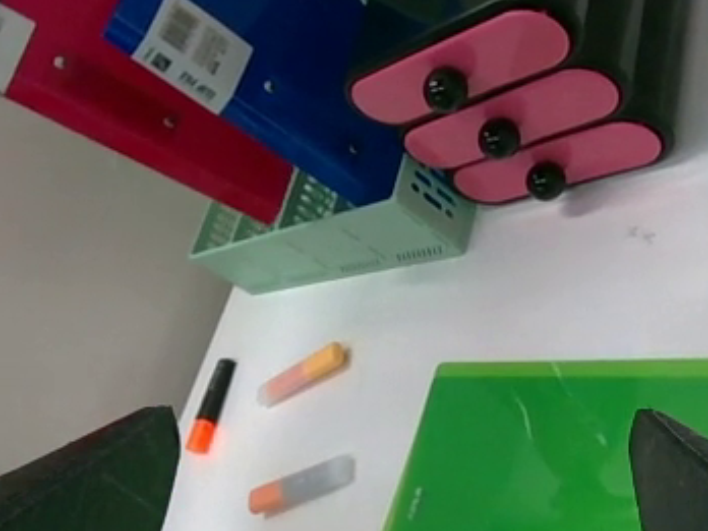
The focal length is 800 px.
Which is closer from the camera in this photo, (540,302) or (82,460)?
(82,460)

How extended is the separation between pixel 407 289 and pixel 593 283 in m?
0.20

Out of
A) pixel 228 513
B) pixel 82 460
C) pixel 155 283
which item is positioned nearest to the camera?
pixel 82 460

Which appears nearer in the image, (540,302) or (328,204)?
(540,302)

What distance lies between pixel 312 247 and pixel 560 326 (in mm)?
277

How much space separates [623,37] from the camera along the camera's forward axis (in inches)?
20.33

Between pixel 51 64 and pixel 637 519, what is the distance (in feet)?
1.63

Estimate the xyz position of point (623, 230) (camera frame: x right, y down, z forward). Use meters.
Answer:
(0.195, -0.025, 0.565)

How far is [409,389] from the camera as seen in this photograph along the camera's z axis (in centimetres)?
65.3

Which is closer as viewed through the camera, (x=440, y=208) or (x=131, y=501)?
(x=131, y=501)

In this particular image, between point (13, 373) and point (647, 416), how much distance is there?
0.84m

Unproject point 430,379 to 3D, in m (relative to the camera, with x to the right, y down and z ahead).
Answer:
(0.063, 0.093, 0.642)

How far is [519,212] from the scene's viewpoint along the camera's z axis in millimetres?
658

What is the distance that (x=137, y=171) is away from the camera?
3.206 feet

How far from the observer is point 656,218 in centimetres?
54.7

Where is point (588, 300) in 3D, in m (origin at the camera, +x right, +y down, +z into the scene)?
(0.168, 0.025, 0.557)

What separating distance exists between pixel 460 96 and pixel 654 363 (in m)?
0.21

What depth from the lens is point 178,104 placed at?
0.64 metres

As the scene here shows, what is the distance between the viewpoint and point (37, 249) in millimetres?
898

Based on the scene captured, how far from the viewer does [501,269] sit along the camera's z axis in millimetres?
640

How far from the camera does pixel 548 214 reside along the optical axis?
0.63 meters

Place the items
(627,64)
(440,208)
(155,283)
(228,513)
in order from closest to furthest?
(627,64)
(440,208)
(228,513)
(155,283)

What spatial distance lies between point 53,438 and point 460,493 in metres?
0.52
